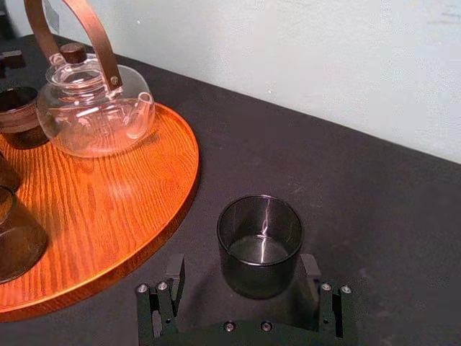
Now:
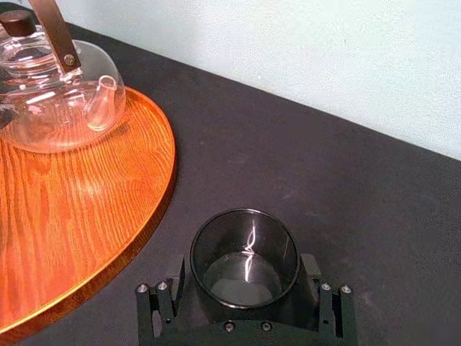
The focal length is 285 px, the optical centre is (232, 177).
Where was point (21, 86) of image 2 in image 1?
[75, 102]
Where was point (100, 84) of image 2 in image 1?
[139, 99]
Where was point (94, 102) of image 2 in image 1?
[132, 115]
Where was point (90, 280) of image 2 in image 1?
[133, 255]
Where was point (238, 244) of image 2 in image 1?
[254, 228]
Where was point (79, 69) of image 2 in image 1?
[120, 88]
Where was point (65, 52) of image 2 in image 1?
[111, 74]
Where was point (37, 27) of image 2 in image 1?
[88, 55]
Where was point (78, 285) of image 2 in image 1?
[123, 259]
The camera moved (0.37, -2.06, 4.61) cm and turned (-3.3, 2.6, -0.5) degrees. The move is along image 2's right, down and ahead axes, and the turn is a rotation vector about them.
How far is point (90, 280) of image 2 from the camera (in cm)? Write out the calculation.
Same point in image 1: (133, 255)
Lens distortion: small
Corrected for the turn = (133, 255) rotated by (3.3, -2.6, 0.5) degrees = (119, 238)
Disparity in y = 238 - 280 = -42 px
Pixels from centre = 238 - 177 = 61 px
Depth = (focal length × move down - pixels from centre × move ahead) / disparity = (285 × (-2.06) - 61 × 4.61) / (-42) = (-587.1 - 281.21) / (-42) = -868.31 / (-42) = 20.7 cm
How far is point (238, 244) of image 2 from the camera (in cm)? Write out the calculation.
Same point in image 1: (254, 228)
Lens distortion: small
Corrected for the turn = (254, 228) rotated by (3.3, -2.6, 0.5) degrees = (241, 211)
Disparity in y = 211 - 244 = -33 px
Pixels from centre = 211 - 177 = 34 px
Depth = (focal length × move down - pixels from centre × move ahead) / disparity = (285 × (-2.06) - 34 × 4.61) / (-33) = (-587.1 - 156.74) / (-33) = -743.84 / (-33) = 22.5 cm
